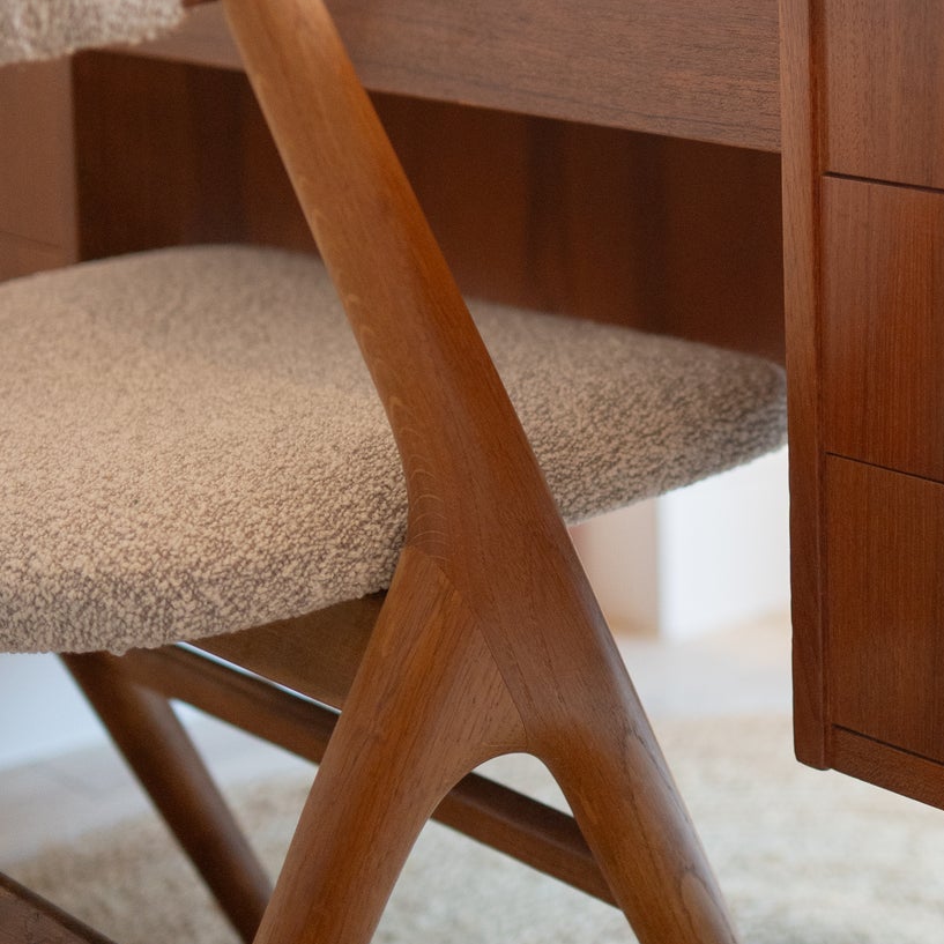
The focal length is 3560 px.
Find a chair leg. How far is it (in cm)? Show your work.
Location: (177, 786)
Edge pixels: (91, 655), (259, 927)
Size in the image = sqrt((259 - 91)^2 + (927 - 655)^2) = 320 px
Actual size: about 15.9 cm
Depth = focal length * actual size / size in the image = 3560 * 15.9 / 320 = 176.9 cm
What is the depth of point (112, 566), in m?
1.335
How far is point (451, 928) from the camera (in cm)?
190.7
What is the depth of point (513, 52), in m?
1.545
